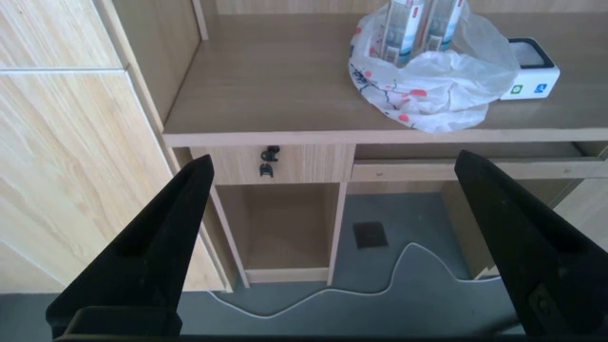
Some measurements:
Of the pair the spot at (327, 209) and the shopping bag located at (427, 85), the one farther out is the spot at (327, 209).
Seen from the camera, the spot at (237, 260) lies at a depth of 876 mm.
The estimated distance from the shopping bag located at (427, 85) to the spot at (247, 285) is 798 mm.
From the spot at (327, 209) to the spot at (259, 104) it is 464 mm.
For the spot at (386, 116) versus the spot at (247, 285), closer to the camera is the spot at (386, 116).
